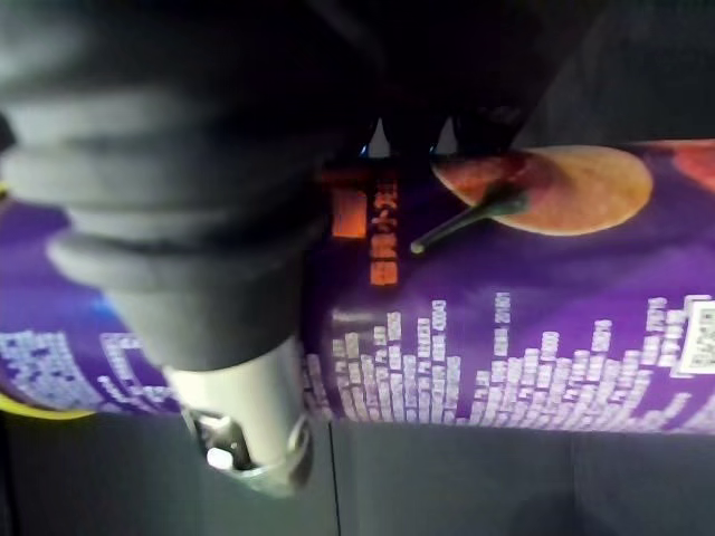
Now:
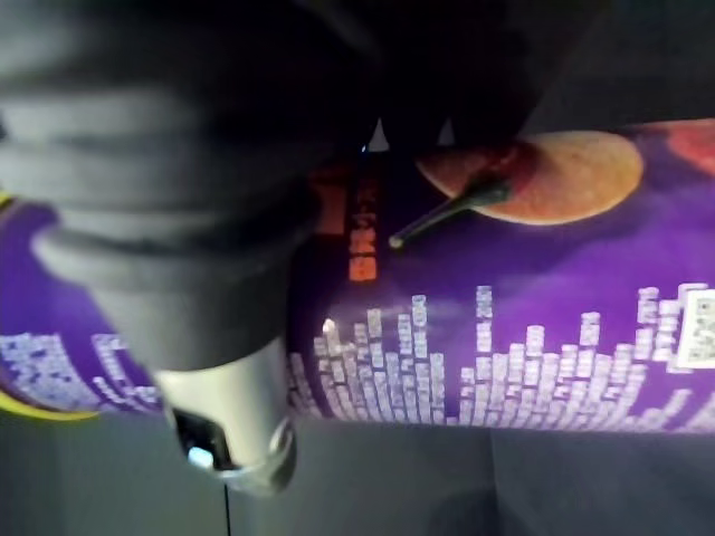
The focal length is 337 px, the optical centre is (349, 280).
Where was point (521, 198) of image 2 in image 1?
moved
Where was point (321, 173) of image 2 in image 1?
on the gripper
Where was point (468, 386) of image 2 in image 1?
moved
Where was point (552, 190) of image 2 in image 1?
moved
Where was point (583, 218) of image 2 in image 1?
moved
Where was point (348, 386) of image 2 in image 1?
moved
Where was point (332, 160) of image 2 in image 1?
on the gripper
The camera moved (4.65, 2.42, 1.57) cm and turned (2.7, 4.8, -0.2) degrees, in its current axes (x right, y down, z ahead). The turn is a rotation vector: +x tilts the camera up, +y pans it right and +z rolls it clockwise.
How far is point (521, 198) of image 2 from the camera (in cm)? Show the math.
In image 1: it moved, so can't triangulate
Depth ≈ 6.5 cm
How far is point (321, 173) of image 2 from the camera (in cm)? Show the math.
In image 1: it moves with the camera, so can't triangulate
Depth ≈ 7.6 cm
